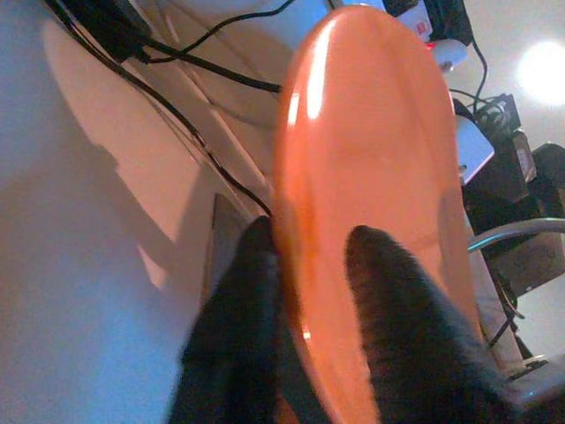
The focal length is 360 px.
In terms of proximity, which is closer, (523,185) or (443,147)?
(443,147)

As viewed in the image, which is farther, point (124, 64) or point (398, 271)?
point (124, 64)

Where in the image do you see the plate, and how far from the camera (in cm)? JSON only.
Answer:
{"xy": [379, 177], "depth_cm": 16.9}

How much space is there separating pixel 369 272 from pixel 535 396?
0.70 m

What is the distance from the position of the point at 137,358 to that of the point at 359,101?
0.492 ft

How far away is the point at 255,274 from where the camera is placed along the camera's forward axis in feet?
0.24

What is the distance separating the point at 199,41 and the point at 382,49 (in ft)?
0.74

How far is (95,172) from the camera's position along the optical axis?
0.669 ft

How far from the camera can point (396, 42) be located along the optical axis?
0.18m

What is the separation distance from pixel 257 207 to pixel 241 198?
1.45 inches

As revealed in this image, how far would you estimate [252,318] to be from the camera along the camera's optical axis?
6.4 centimetres

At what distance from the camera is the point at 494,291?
55.9cm

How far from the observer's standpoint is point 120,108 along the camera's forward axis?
272mm

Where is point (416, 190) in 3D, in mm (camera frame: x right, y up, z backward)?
(76, 16, -203)

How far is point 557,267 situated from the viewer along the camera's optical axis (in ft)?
2.14

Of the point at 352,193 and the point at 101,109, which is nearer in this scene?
the point at 352,193

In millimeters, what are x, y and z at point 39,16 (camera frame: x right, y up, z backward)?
(-161, 134, -233)

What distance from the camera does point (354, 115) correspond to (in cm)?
15.1
